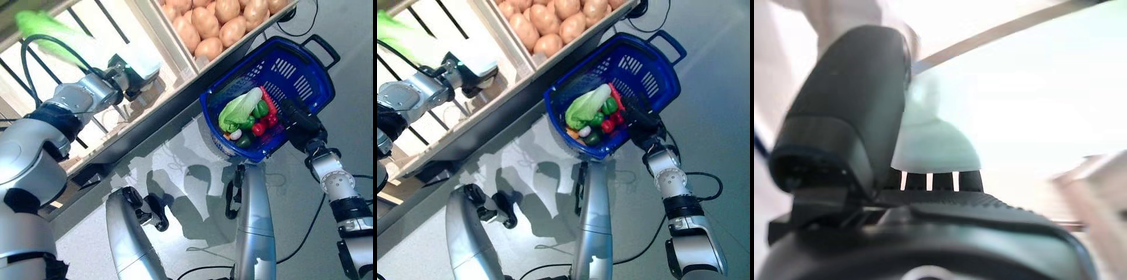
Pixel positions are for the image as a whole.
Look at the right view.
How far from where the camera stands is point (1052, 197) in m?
0.264
